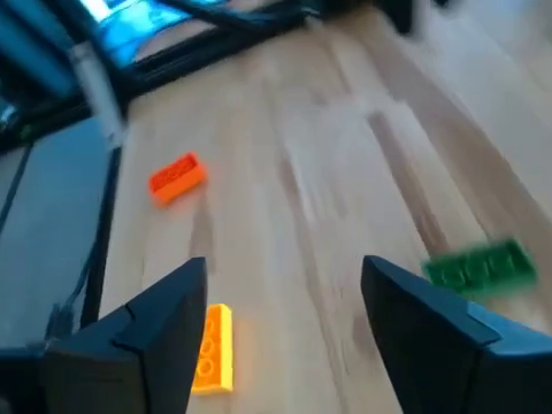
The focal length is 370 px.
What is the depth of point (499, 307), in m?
0.255
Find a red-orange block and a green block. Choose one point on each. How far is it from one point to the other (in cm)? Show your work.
Red-orange block: at (181, 176), depth ≈ 41.9 cm
Green block: at (488, 269), depth ≈ 25.1 cm
Offset in the image plane ≈ 25.2 cm
Depth offset = 41.9 - 25.1 = 16.8 cm
Total distance = √(offset in the image plane² + depth offset²) = √(25.2² + 16.8²) = 30.3 cm
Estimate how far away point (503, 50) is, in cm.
37.6
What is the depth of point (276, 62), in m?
0.507
